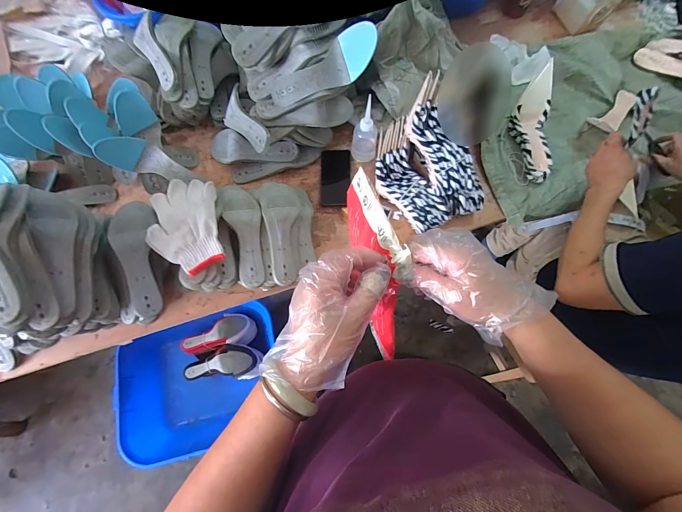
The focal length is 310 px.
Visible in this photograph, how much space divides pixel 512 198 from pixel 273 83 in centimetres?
62.4

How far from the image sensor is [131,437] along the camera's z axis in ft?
3.688

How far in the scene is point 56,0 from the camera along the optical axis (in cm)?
86.1

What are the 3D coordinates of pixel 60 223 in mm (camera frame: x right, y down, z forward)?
(-500, -58, 547)

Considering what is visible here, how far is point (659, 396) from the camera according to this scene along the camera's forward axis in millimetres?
1316

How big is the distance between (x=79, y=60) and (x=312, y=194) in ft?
2.617

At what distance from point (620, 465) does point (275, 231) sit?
1.950ft

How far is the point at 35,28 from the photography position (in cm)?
86.1

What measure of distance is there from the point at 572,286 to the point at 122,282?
91.9 centimetres

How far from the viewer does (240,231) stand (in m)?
0.664

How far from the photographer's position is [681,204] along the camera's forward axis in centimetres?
127.5

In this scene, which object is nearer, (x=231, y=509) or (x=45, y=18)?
(x=231, y=509)

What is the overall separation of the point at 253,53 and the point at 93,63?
60.0 centimetres

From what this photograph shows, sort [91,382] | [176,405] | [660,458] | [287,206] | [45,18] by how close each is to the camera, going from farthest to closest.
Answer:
[91,382]
[176,405]
[45,18]
[287,206]
[660,458]

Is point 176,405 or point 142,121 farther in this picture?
point 176,405

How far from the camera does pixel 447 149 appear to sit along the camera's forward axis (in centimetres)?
66.6

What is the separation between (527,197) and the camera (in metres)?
0.766

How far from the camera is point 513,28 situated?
978mm

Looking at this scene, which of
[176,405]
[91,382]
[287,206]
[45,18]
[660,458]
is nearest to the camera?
[660,458]

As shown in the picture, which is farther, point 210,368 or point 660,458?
point 210,368

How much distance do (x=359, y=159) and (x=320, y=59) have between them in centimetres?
24.3

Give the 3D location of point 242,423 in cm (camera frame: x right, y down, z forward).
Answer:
(-9.0, 15.3, 27.9)

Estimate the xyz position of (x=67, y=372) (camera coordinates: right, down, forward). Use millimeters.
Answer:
(-1189, 508, 1335)
